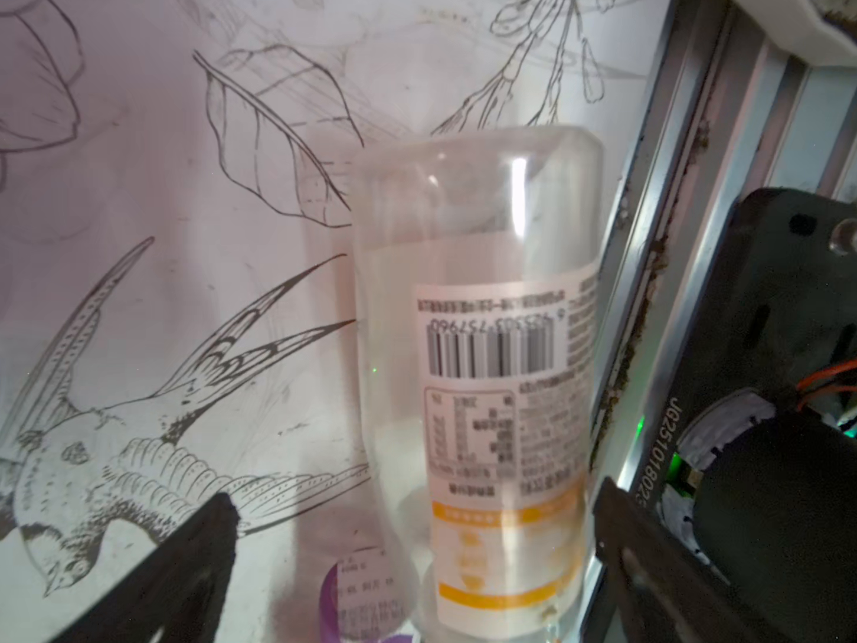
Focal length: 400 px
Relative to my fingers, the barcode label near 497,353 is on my right.
